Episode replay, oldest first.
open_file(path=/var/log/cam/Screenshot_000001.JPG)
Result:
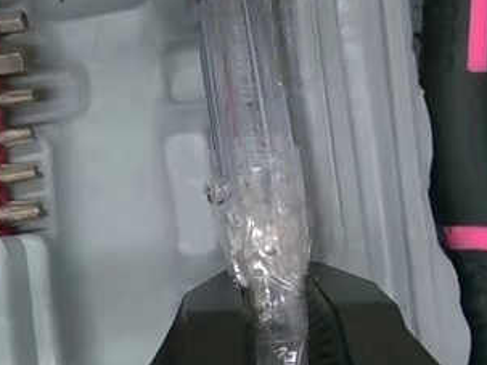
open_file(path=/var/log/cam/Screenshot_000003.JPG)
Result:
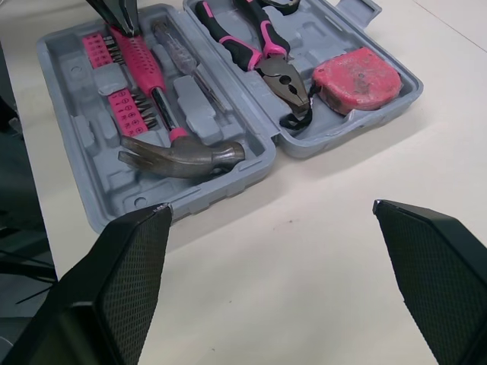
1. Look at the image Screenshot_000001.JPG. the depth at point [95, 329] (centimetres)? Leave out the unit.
12.5
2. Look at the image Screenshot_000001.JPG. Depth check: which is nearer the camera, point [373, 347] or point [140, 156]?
point [373, 347]
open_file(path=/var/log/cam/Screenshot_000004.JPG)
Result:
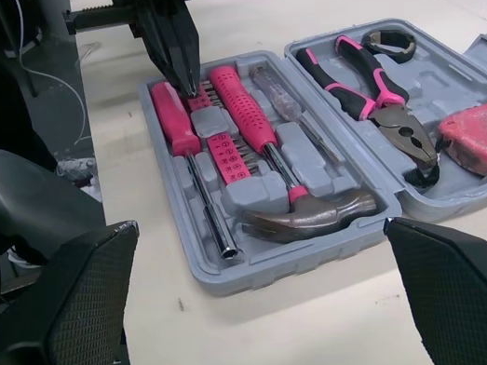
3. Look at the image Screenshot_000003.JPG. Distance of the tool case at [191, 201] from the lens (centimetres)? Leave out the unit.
17.7
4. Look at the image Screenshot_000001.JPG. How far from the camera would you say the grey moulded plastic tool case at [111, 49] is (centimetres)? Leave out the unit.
12.9
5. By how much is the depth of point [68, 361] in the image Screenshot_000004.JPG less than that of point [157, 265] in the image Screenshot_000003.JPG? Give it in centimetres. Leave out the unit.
2.8
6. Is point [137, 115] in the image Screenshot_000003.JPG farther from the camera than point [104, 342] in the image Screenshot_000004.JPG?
Yes.
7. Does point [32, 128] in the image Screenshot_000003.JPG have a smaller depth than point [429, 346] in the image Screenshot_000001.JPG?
No.
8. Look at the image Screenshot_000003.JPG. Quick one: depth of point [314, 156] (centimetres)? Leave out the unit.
21.2
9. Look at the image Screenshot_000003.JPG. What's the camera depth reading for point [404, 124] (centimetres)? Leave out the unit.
22.8
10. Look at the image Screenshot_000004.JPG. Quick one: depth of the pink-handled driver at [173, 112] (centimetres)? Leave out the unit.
27.1
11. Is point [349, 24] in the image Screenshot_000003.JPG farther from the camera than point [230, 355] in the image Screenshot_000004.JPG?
Yes.
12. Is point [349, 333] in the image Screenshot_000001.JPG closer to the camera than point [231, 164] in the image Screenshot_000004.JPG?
Yes.
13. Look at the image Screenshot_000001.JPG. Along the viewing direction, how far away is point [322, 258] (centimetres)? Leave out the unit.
11.6
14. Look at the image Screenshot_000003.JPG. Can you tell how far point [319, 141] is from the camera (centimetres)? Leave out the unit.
19.9
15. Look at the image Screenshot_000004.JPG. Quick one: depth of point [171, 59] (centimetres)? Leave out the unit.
23.8
